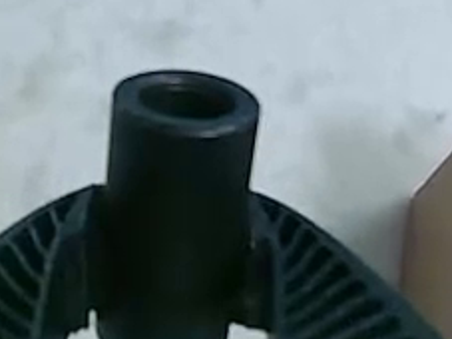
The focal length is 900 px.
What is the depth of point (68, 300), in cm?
11.6
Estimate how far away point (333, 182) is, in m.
0.256
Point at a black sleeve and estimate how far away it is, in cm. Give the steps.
Pixel: (178, 216)
Opposite edges: (98, 211), (251, 231)
Span in pixels = √((251 - 98)² + (231 - 211)²) = 154 px
True span ≈ 2.2 cm
Depth = focal length · true span / span in pixels = 900 · 2.2 / 154 = 12.9 cm
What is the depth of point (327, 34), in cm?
28.7
